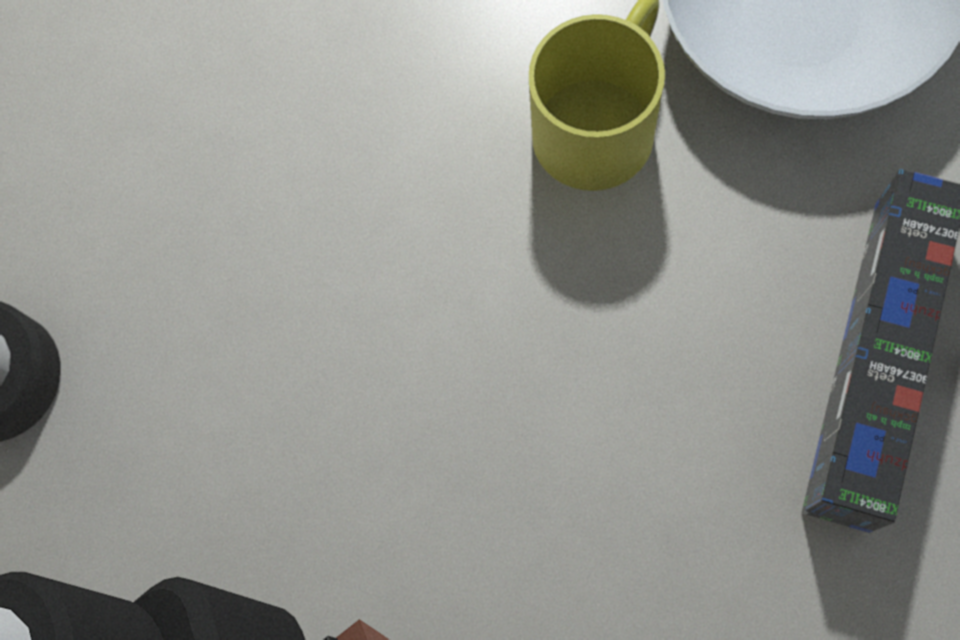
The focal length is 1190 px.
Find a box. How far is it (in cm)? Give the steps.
Pixel: (885, 354)
Opposite edges: (846, 525), (930, 176)
Size in pixels = √((930 - 846)² + (525 - 176)²) = 359 px
Actual size ≈ 19.5 cm
Distance from the camera = focal length × actual size / size in pixels = 1190 × 19.5 / 359 = 64.6 cm
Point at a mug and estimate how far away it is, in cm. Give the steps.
Pixel: (596, 96)
Opposite edges: (592, 14), (603, 189)
Size in pixels = √((603 - 592)² + (189 - 14)²) = 175 px
Actual size ≈ 10.3 cm
Distance from the camera = focal length × actual size / size in pixels = 1190 × 10.3 / 175 = 70.0 cm
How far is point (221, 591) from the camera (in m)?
0.366
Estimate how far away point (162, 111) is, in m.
0.750
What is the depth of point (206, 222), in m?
0.727
